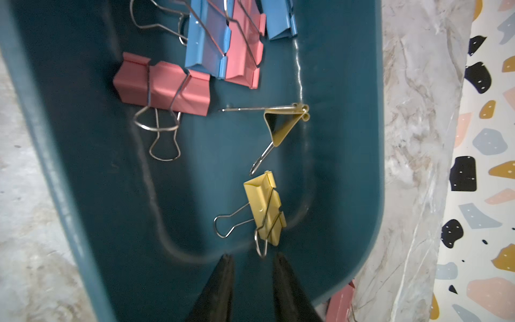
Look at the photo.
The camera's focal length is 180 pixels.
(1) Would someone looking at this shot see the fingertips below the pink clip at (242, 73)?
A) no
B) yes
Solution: B
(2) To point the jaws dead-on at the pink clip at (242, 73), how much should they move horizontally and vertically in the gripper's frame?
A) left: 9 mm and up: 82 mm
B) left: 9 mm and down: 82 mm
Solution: A
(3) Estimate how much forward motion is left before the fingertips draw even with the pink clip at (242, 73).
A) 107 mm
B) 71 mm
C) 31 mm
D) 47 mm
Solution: B
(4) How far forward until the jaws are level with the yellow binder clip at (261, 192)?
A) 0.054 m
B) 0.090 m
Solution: A
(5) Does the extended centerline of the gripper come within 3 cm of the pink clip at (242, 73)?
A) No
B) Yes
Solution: A
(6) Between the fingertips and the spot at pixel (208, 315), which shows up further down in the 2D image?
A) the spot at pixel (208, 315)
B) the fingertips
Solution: A
